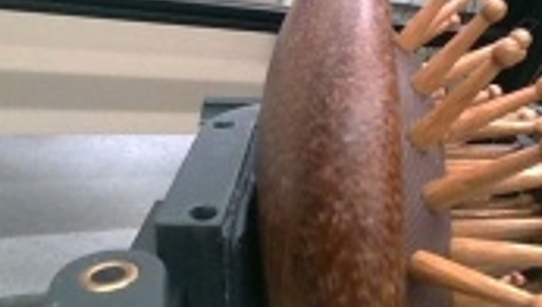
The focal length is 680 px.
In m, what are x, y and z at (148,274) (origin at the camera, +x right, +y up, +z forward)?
(-0.013, -0.013, 0.073)

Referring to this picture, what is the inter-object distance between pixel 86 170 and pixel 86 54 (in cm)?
62.0

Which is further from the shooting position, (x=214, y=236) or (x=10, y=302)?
(x=10, y=302)

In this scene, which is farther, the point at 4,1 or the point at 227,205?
the point at 4,1

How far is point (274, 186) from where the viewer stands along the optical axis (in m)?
0.080

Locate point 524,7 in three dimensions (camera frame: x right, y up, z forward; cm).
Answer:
(50.1, 28.7, 129.1)

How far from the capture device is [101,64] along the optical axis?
133.6 cm

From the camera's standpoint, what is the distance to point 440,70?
0.102m

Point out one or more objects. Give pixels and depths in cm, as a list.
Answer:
- wooden hairbrush [355,264]: 7.0 cm

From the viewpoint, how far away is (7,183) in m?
1.748

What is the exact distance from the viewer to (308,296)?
0.073 m

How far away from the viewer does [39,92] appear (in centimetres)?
132.4

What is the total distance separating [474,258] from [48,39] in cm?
128.1

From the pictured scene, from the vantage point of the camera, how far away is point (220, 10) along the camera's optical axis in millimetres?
1027

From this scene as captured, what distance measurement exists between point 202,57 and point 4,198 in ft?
2.105

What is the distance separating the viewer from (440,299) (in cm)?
8.4

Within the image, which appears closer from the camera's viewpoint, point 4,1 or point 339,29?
point 339,29

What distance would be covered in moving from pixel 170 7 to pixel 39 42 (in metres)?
0.392
